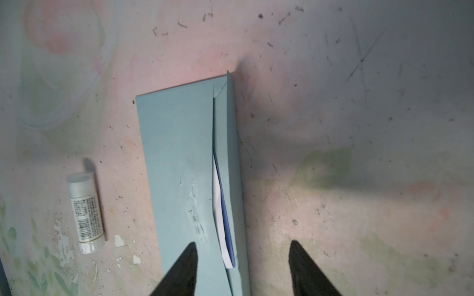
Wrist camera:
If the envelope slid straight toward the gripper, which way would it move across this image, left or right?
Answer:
right
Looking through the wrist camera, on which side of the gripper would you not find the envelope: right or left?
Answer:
right
